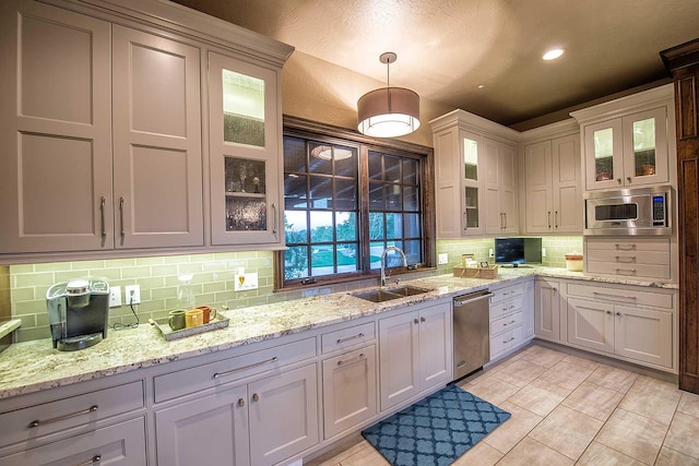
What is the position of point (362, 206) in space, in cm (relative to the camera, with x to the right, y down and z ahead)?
(12, -25, 285)

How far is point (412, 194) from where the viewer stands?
11.1ft

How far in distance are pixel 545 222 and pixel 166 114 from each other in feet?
13.5

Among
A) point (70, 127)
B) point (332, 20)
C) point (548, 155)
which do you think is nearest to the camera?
point (70, 127)

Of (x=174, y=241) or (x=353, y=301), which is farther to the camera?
(x=353, y=301)

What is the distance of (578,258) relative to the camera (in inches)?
136

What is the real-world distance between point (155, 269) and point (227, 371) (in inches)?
33.3

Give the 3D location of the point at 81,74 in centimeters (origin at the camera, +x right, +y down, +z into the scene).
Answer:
(-131, -77, 143)

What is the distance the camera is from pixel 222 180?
1788 mm

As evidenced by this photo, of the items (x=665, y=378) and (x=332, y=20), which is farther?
(x=665, y=378)

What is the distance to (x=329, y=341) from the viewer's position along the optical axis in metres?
1.84

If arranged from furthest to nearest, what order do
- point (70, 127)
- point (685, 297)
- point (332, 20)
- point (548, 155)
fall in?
1. point (548, 155)
2. point (685, 297)
3. point (332, 20)
4. point (70, 127)

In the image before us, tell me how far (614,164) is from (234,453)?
4051mm

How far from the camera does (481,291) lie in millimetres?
2859

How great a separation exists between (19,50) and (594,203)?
14.6 feet

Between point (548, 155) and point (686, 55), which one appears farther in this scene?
point (548, 155)

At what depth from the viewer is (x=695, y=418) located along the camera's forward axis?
2.16 metres

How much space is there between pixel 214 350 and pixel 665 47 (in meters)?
4.15

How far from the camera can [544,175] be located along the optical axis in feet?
12.3

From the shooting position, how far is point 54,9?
1376mm

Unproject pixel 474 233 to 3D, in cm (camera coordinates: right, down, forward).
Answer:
(143, 0, 335)

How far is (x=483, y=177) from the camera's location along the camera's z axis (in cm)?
345

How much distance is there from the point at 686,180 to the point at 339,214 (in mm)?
2936
